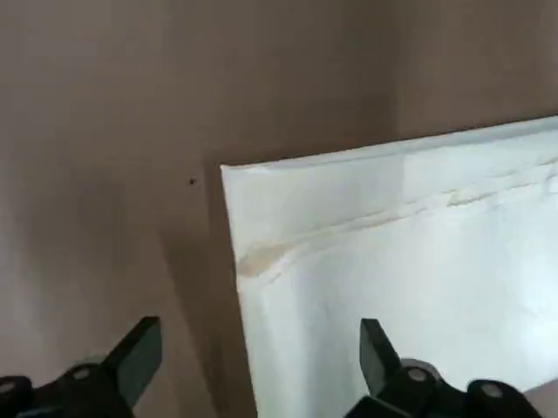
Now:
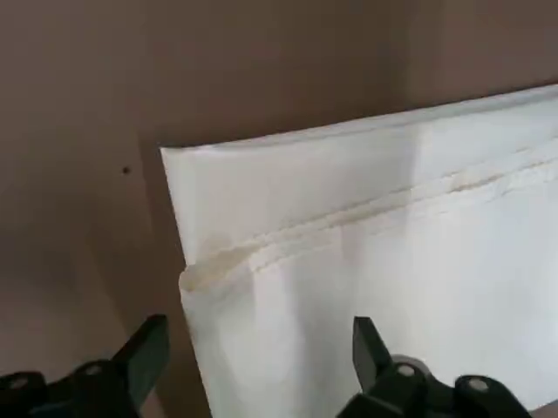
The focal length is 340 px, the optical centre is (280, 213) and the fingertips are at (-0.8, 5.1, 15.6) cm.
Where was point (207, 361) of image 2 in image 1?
[253, 337]
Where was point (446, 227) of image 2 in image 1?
[444, 234]
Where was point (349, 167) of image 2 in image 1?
[362, 184]
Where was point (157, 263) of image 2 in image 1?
[212, 256]
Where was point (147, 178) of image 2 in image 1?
[207, 188]
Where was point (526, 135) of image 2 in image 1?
[512, 162]
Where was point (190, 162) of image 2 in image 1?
[243, 178]
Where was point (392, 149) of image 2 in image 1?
[397, 171]
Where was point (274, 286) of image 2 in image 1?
[305, 276]
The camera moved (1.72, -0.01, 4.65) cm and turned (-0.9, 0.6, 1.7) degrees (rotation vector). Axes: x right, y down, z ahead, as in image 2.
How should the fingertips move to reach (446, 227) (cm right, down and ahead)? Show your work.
In image 1: (444, 234)
Lens distortion: small
Without the rotation = (444, 234) rotated by (0.9, -0.6, -1.7) degrees = (440, 224)
Parallax in x = 440 − 446 = -6 px, too small to triangulate
Depth ≈ 22.2 cm
Right of the camera ≈ 11.0 cm
Down from the camera ≈ 0.9 cm
From the fingertips = (right, down, depth) − fingertips = (11.0, 0.9, 22.2) − (-0.8, 5.1, 15.6) = (11.8, -4.2, 6.6) cm
Between the fingers? no
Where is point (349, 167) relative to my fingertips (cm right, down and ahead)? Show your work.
In image 1: (362, 184)
Lens distortion: small
Without the rotation = (362, 184) rotated by (0.9, -0.6, -1.7) degrees = (357, 176)
Parallax in y = 176 − 167 = 9 px, too small to triangulate
Depth ≈ 19.3 cm
Right of the camera = (x − centre x) × depth / focal length = (349 − 280) × 19.3 / 340 = 3.9 cm
Down from the camera = (y − centre y) × depth / focal length = (167 − 213) × 19.3 / 340 = -2.6 cm
From the fingertips = (right, down, depth) − fingertips = (3.9, -2.6, 19.3) − (-0.8, 5.1, 15.6) = (4.7, -7.7, 3.7) cm
Between the fingers? no
